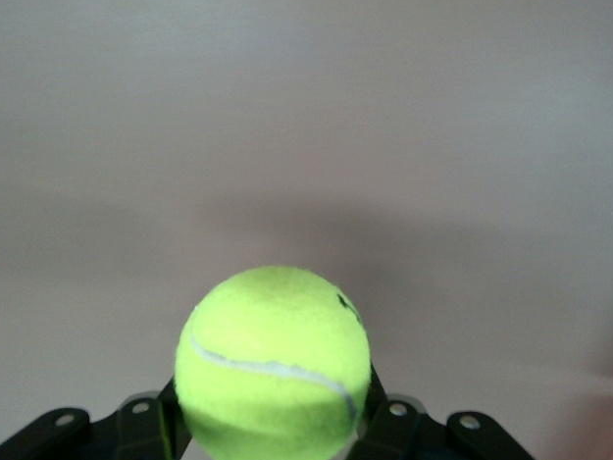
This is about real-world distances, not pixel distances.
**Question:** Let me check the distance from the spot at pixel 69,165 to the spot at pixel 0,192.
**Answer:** 62 millimeters.

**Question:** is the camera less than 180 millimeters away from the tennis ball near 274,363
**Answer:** Yes.

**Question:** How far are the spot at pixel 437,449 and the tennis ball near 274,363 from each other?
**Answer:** 50 millimeters.

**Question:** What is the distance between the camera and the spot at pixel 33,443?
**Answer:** 97 millimeters.

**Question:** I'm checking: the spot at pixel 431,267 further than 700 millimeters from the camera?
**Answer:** No.

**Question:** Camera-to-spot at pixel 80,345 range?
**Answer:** 357 millimeters.

